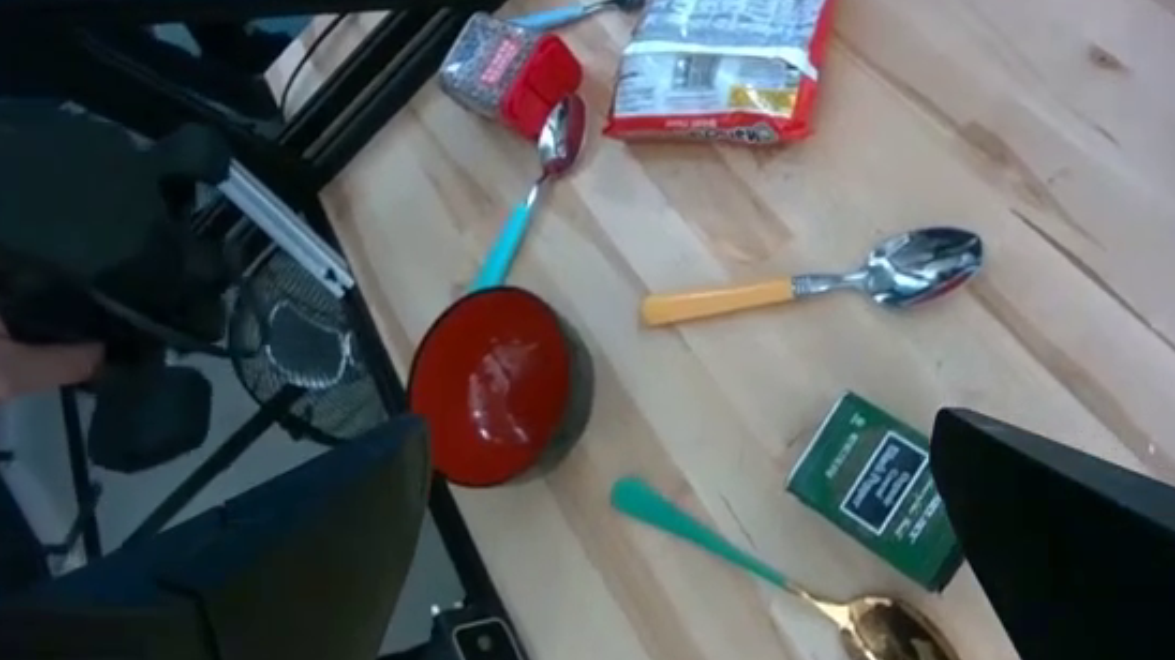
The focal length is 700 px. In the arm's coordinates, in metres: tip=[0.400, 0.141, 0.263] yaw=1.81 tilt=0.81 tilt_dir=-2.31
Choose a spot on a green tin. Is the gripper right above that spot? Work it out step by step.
Green tin: pixel (878, 483)
Spot straight below the gripper: (938, 510)
Error right in the picture ≈ -0.020 m
Error up in the picture ≈ 0.011 m
Picture right, in the arm's axes = (cos(yaw), sin(yaw)) = (cos(1.81), sin(1.81)) = (-0.237, 0.972)
Picture up, in the arm's axes = (-sin(yaw), cos(yaw)) = (-0.972, -0.237)
Move = error right · picture right + error up · picture up = -0.020 · (-0.237, 0.972) + 0.011 · (-0.972, -0.237) = (-0.006, -0.022) m
Target = tip + move = (0.400, 0.141) + (-0.006, -0.022) = (0.394, 0.119) m
Length of the move = √((-0.006)² + (-0.022)²) = 0.023 m
Lined up (within 0.02 m)? 0.023 ≥ 0.02, so no
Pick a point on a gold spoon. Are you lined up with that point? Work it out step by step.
Gold spoon: pixel (809, 592)
Spot straight below the gripper: (938, 510)
Error right in the picture ≈ -0.063 m
Error up in the picture ≈ -0.039 m
Picture right, in the arm's axes = (cos(yaw), sin(yaw)) = (cos(1.81), sin(1.81)) = (-0.237, 0.972)
Picture up, in the arm's axes = (-sin(yaw), cos(yaw)) = (-0.972, -0.237)
Move = error right · picture right + error up · picture up = -0.063 · (-0.237, 0.972) + (-0.039) · (-0.972, -0.237) = (0.053, -0.052) m
Target = tip + move = (0.400, 0.141) + (0.053, -0.052) = (0.453, 0.089) m
Length of the move = √(0.053² + (-0.052)²) = 0.074 m
Lined up (within 0.02 m)? 0.074 ≥ 0.02, so no
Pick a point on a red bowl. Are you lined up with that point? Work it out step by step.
Red bowl: pixel (500, 388)
Spot straight below the gripper: (938, 510)
Error right in the picture ≈ -0.230 m
Error up in the picture ≈ 0.073 m
Picture right, in the arm's axes = (cos(yaw), sin(yaw)) = (cos(1.81), sin(1.81)) = (-0.237, 0.972)
Picture up, in the arm's axes = (-sin(yaw), cos(yaw)) = (-0.972, -0.237)
Move = error right · picture right + error up · picture up = -0.230 · (-0.237, 0.972) + 0.073 · (-0.972, -0.237) = (-0.016, -0.241) m
Target = tip + move = (0.400, 0.141) + (-0.016, -0.241) = (0.384, -0.100) m
Length of the move = √((-0.016)² + (-0.241)²) = 0.242 m
Lined up (within 0.02 m)? 0.242 ≥ 0.02, so no
